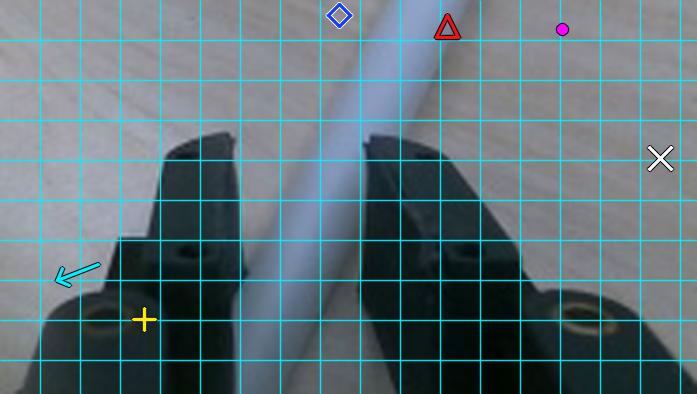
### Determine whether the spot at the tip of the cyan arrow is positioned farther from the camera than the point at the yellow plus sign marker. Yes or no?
Yes

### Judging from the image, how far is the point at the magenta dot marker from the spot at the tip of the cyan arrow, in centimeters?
9.5cm

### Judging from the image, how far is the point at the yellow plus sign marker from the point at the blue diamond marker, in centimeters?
8.2cm

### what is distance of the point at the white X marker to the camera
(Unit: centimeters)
12.9cm

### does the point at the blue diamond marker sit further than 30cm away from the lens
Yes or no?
No

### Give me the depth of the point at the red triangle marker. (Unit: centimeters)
13.0cm

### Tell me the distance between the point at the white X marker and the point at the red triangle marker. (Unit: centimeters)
4.0cm

